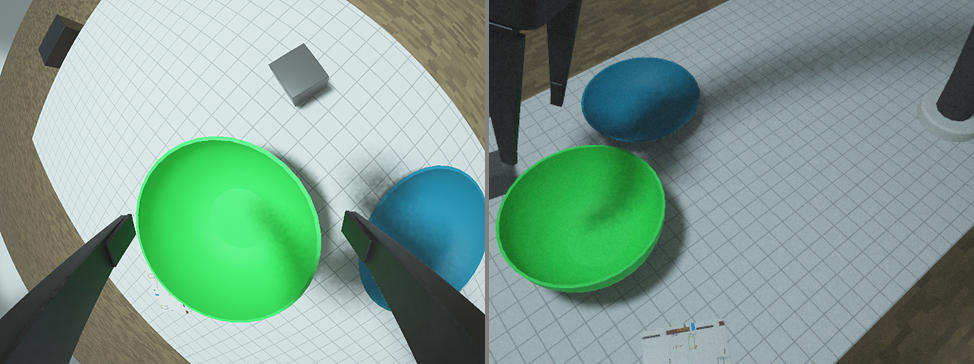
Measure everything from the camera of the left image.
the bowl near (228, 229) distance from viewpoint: 259 millimetres.
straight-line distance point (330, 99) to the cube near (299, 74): 50 millimetres.
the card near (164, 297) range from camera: 309 millimetres.
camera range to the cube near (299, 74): 184 millimetres.
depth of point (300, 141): 228 millimetres.
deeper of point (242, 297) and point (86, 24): Point (86, 24).
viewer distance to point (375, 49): 191 millimetres.
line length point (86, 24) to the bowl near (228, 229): 444 millimetres.
